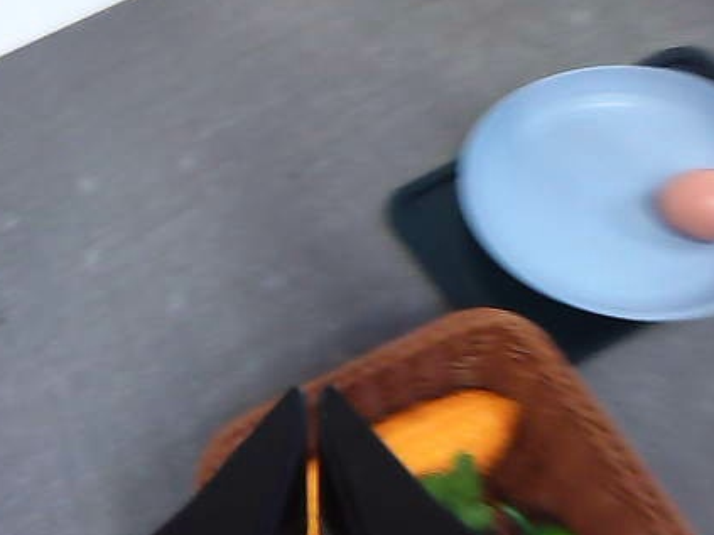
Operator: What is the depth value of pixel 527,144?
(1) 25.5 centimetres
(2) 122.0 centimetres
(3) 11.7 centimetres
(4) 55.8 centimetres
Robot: 4
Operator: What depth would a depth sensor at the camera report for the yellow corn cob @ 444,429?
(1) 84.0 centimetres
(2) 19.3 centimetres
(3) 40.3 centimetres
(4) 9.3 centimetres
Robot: 3
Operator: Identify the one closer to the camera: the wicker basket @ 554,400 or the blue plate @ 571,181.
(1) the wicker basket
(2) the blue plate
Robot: 1
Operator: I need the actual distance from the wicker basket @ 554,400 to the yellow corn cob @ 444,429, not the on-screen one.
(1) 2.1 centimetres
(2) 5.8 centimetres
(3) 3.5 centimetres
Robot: 2
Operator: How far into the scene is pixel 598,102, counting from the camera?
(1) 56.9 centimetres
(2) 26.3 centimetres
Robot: 1
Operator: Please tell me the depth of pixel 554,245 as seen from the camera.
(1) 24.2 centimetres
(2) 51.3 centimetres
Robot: 2
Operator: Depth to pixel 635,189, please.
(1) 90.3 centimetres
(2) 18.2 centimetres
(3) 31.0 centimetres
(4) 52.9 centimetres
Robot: 4
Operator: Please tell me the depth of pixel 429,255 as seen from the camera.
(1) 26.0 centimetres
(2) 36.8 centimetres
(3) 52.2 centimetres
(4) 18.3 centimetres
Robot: 3
